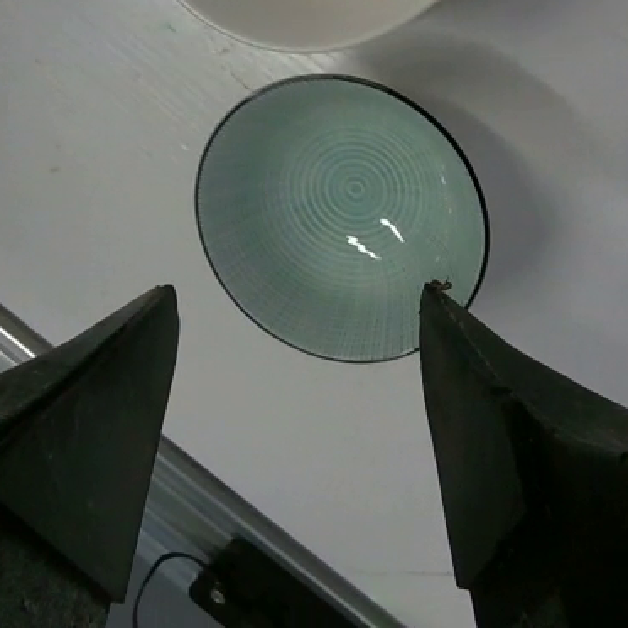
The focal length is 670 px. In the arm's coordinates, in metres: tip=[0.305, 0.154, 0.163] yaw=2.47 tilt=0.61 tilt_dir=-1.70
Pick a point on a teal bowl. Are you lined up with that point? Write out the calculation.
Teal bowl: pixel (341, 203)
Where the gripper would land if lowered vertically: (415, 166)
Offset right in the image ≈ -0.033 m
Offset up in the image ≈ -0.023 m
Image right, in the arm's axes = (cos(yaw), sin(yaw)) = (cos(2.47), sin(2.47)) = (-0.783, 0.622)
Image up, in the arm's axes = (-sin(yaw), cos(yaw)) = (-0.622, -0.783)
Move = offset right × image right + offset up × image up = -0.033 × (-0.783, 0.622) + (-0.023) × (-0.622, -0.783) = (0.040, -0.003) m
Goal = tip + move = (0.305, 0.154) + (0.040, -0.003) = (0.345, 0.151) m
Distance to move = √(0.040² + (-0.003)²) = 0.040 m
Lined up (within 0.02 m)? 0.040 ≥ 0.02, so no
